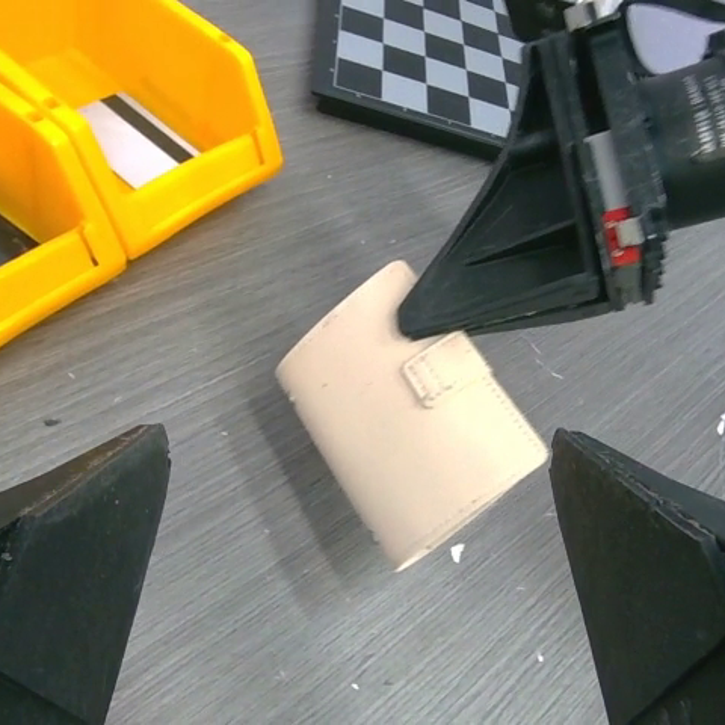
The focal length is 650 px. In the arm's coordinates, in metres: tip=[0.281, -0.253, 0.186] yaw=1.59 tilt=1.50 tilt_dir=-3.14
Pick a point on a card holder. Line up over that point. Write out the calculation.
Card holder: at (425, 438)
Where the gripper would land: (244, 625)
Error right in the image: about 0.051 m
Error up in the image: about 0.053 m
Image right, in the arm's axes = (cos(yaw), sin(yaw)) = (cos(1.59), sin(1.59)) = (-0.019, 1.000)
Image up, in the arm's axes = (-sin(yaw), cos(yaw)) = (-1.000, -0.019)
Move = error right * image right + error up * image up = 0.051 * (-0.019, 1.000) + 0.053 * (-1.000, -0.019) = (-0.054, 0.050) m
New position = tip + move = (0.281, -0.253) + (-0.054, 0.050) = (0.227, -0.203) m
Distance to move = sqrt((-0.054)^2 + 0.050^2) = 0.074 m
Lined up already (within 0.02 m)? 0.074 >= 0.02, so no
